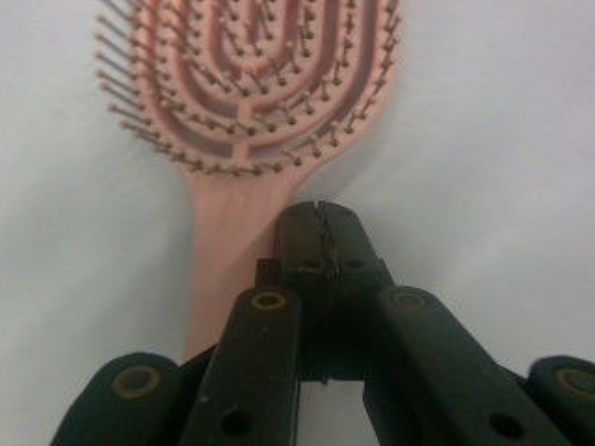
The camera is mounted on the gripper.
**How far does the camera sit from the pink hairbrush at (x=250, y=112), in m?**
Along the camera's viewing axis, the pink hairbrush at (x=250, y=112) is 0.101 m out.

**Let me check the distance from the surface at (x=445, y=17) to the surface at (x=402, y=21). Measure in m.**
The segment joining the surface at (x=445, y=17) and the surface at (x=402, y=21) has a length of 0.011 m.

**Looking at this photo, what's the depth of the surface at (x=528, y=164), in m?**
The photo places the surface at (x=528, y=164) at a depth of 0.113 m.

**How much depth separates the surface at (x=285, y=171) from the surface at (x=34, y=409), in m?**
With the surface at (x=285, y=171) set to zero depth, the surface at (x=34, y=409) sits at 0.039 m.

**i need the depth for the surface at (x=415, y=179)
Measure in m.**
The surface at (x=415, y=179) lies at roughly 0.116 m from the camera.

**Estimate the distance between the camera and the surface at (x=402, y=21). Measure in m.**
Relative to the camera, the surface at (x=402, y=21) sits at a depth of 0.112 m.

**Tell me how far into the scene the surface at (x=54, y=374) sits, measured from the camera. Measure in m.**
The estimated depth of the surface at (x=54, y=374) from the camera is 0.128 m.

